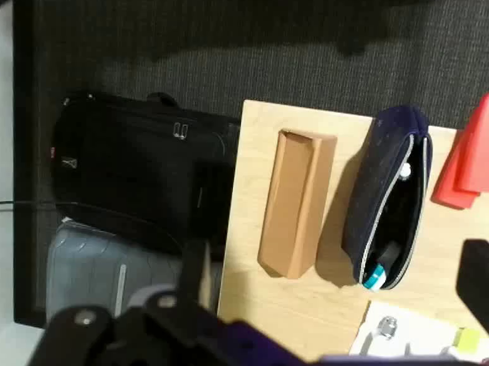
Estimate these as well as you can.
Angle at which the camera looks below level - 76 degrees
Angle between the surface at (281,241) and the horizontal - 39 degrees
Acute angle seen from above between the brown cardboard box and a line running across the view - 82 degrees
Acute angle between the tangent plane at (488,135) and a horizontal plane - 1 degree
